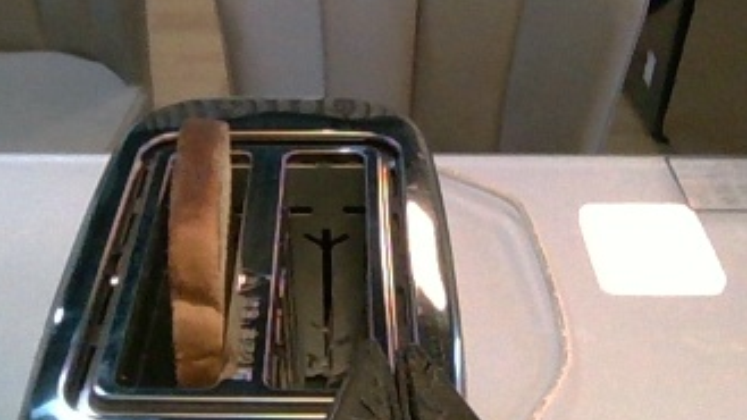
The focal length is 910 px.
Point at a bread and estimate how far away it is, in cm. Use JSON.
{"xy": [203, 155], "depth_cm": 34.7}
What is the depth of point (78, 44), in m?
1.454
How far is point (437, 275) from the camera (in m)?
0.351
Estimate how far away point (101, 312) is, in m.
0.334
